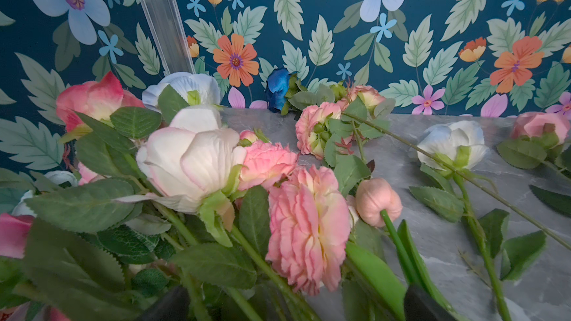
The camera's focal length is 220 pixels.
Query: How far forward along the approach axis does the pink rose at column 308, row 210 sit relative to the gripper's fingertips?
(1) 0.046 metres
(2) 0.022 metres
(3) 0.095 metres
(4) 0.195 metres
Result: 1
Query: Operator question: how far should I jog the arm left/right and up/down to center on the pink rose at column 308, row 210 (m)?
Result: 0.005 metres to the right; 0.009 metres up
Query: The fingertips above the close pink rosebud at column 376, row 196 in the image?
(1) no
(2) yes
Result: 1
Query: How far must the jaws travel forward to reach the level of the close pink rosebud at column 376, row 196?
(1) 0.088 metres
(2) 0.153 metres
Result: 1
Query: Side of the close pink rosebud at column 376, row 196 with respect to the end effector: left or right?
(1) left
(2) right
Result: 2
